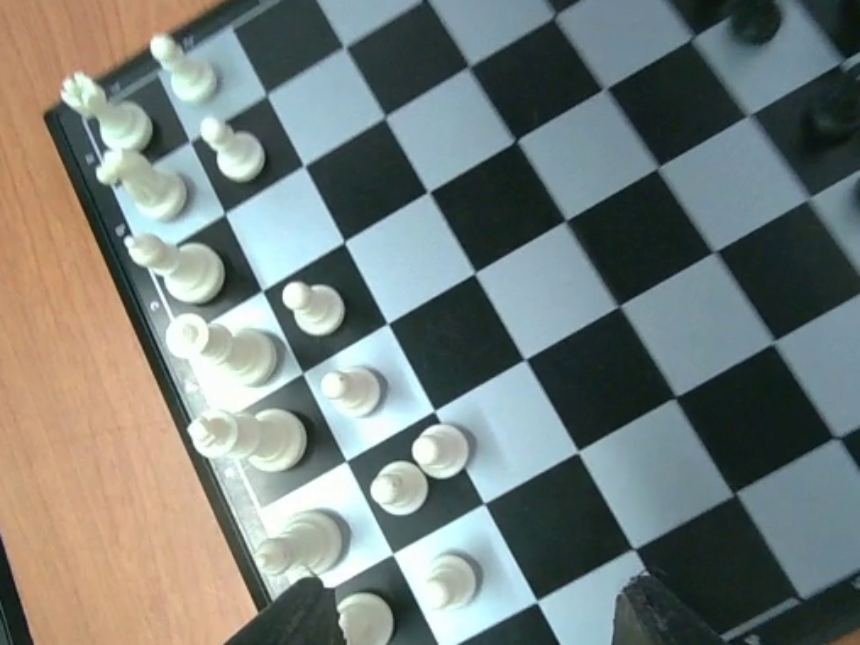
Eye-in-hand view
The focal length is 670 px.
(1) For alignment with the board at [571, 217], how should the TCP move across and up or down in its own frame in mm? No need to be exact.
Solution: Right: 28 millimeters, then up: 27 millimeters.
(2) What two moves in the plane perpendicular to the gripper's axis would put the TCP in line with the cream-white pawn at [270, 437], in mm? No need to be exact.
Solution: Left: 61 millimeters, then down: 29 millimeters.
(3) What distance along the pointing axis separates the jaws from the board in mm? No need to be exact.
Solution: 135 millimeters.
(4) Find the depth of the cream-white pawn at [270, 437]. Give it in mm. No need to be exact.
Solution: 195 millimeters.
